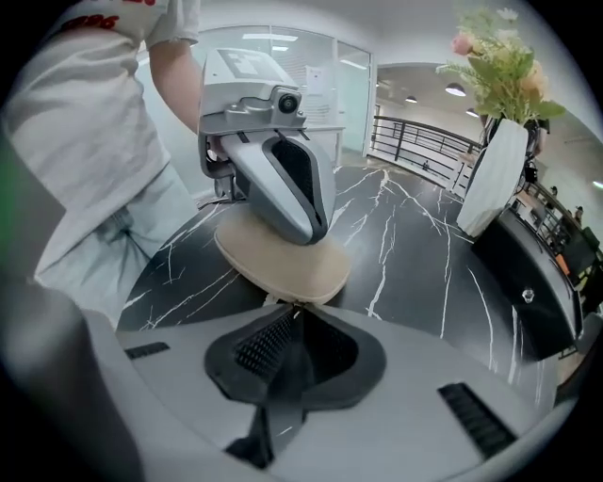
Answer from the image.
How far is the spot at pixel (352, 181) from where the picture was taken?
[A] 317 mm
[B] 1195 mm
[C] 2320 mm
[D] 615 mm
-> A
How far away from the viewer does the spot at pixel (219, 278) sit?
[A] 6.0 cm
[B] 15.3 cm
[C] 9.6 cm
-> B
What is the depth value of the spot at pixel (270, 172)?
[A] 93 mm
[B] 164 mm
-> A
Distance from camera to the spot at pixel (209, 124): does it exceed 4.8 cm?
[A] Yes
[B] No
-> A
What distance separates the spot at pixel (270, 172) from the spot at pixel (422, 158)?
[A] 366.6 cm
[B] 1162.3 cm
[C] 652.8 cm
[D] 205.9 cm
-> A
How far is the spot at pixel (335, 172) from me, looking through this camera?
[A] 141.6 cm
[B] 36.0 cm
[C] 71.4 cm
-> B
